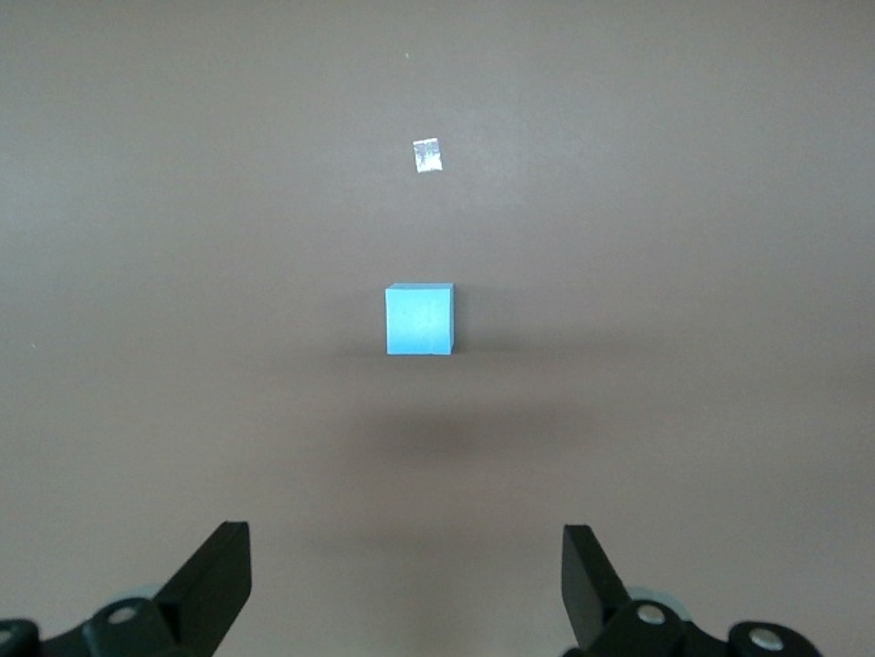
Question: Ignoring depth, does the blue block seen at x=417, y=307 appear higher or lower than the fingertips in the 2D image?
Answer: Higher

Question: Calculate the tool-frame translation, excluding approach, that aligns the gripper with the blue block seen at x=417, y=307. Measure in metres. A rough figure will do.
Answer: Left 0.01 metres, up 0.06 metres

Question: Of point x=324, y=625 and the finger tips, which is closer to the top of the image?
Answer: The finger tips

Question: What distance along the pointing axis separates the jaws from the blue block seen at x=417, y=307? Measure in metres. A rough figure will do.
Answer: Around 0.32 metres

